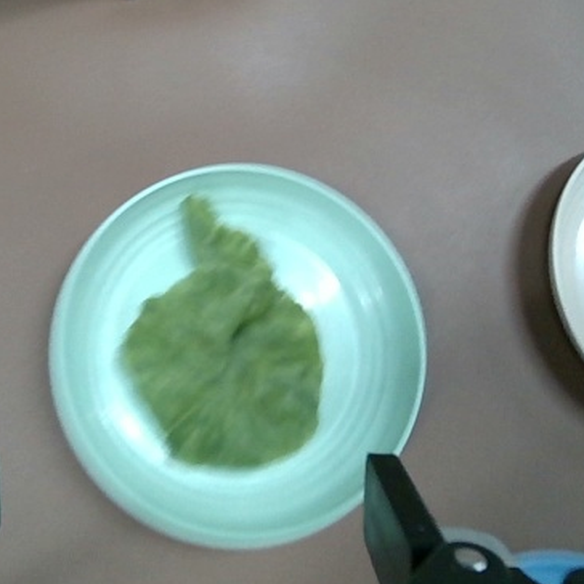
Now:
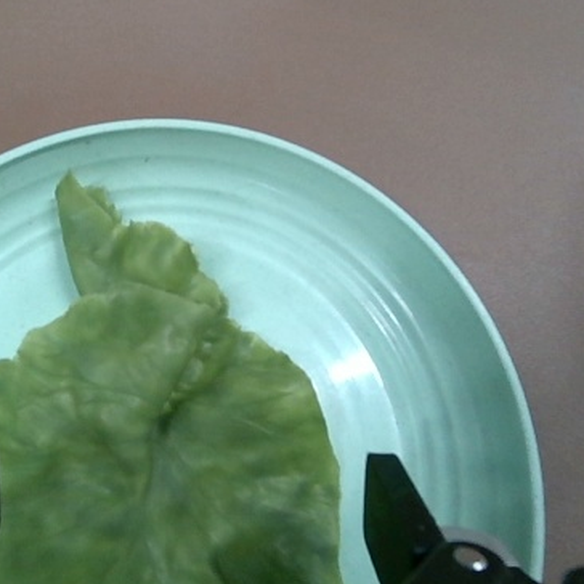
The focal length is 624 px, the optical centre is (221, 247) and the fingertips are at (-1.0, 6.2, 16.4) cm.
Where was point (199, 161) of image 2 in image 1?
[263, 188]
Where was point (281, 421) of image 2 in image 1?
[295, 339]
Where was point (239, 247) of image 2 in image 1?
[282, 238]
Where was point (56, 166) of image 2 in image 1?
[183, 188]
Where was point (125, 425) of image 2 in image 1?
[217, 336]
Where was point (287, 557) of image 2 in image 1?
[292, 404]
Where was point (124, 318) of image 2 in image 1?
[218, 280]
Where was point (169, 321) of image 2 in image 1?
[241, 284]
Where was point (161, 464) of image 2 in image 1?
[234, 355]
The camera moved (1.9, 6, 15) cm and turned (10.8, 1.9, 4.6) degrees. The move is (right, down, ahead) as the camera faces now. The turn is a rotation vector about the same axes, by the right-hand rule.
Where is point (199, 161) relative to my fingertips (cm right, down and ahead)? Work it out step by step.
In image 1: (263, 188)
Lens distortion: small
Without the rotation = (263, 188) rotated by (-10.8, -1.9, -4.6) degrees = (242, 304)
Disparity in y = 304 - 161 = 143 px
Pixels from centre = 304 - 247 = 57 px
Depth = (focal length · move down - pixels from centre · move ahead) / disparity = (624 · 6 - 57 · 15) / 143 = (3744 - 855) / 143 = 2889 / 143 = 20.2 cm
Right of the camera = (x - centre x) · depth / focal length = (199 - 221) · 20.2 / 624 = -0.7 cm
Down from the camera = (y - centre y) · depth / focal length = (161 - 247) · 20.2 / 624 = -2.8 cm
Offset = (right, down, depth) - fingertips = (-0.7, -2.8, 20.2) - (-1.0, 6.2, 16.4) = (0.3, -9.0, 3.8) cm
Would closing now pinch that exact spot? no
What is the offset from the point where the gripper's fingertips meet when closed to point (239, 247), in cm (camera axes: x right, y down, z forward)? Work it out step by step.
In image 1: (282, 238)
Lens distortion: small
Without the rotation = (282, 238) rotated by (-10.8, -1.9, -4.6) degrees = (266, 352)
Disparity in y = 352 - 247 = 105 px
Pixels from centre = 352 - 247 = 105 px
Depth = (focal length · move down - pixels from centre · move ahead) / disparity = (624 · 6 - 105 · 15) / 105 = (3744 - 1575) / 105 = 2169 / 105 = 20.7 cm
Right of the camera = (x - centre x) · depth / focal length = (239 - 221) · 20.7 / 624 = 0.6 cm
Down from the camera = (y - centre y) · depth / focal length = (247 - 247) · 20.7 / 624 = 0.0 cm
Offset = (right, down, depth) - fingertips = (0.6, 0.0, 20.7) - (-1.0, 6.2, 16.4) = (1.6, -6.2, 4.3) cm
Would closing now pinch that exact spot? no
